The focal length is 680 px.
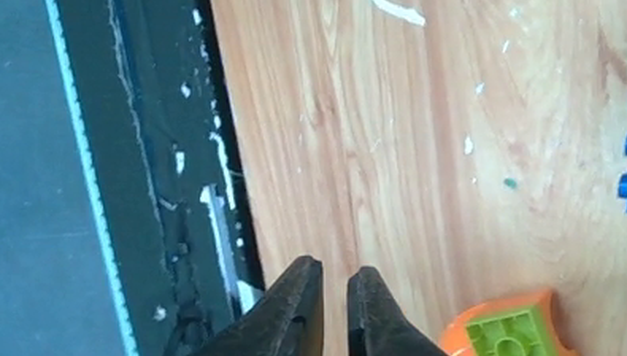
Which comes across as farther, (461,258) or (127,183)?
(127,183)

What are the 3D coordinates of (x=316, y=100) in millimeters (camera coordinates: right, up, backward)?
(2, 39, -349)

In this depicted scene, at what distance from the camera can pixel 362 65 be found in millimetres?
328

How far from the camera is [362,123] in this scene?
33.5 centimetres

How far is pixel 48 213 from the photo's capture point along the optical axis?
0.51m

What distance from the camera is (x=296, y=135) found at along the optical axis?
36.1 cm

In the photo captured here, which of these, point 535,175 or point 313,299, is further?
point 535,175

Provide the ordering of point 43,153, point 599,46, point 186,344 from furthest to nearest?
point 43,153
point 186,344
point 599,46

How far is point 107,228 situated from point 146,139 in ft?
0.27

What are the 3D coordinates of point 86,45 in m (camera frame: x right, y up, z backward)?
(-0.141, 0.083, -0.439)

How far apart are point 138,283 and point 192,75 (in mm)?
151

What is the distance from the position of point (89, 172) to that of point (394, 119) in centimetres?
23.7

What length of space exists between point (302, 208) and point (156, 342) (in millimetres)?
163

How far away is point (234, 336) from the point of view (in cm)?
10.1

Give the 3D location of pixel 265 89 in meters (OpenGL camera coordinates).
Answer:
(-0.024, 0.046, -0.366)

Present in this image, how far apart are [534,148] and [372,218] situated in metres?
0.09

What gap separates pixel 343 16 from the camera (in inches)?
12.95

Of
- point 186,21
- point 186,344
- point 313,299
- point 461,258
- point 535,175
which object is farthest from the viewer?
point 186,344

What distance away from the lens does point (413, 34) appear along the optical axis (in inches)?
12.16

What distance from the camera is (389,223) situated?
338 mm

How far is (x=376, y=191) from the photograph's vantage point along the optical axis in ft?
1.11

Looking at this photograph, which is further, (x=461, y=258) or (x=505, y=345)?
(x=461, y=258)

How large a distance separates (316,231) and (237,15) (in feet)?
0.40
